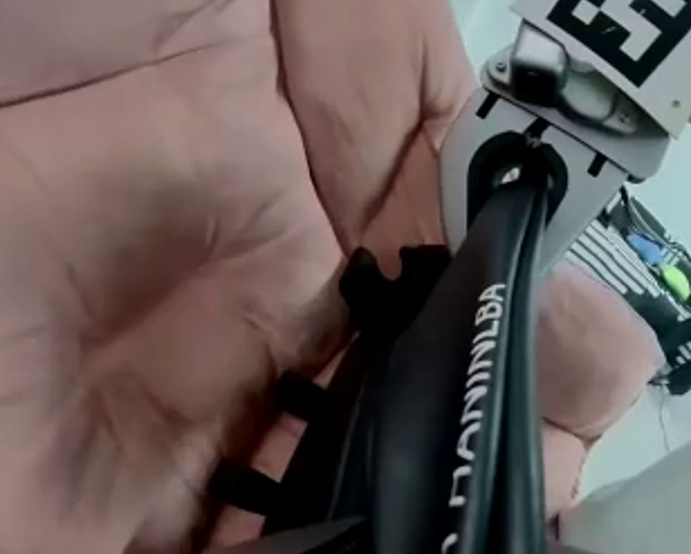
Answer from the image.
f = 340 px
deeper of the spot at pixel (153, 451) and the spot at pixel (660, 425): the spot at pixel (660, 425)
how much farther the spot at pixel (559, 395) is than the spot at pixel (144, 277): 116 mm
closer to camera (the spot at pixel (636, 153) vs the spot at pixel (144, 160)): the spot at pixel (636, 153)
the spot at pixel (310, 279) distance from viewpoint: 318 mm
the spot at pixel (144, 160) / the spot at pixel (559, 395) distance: 444 mm
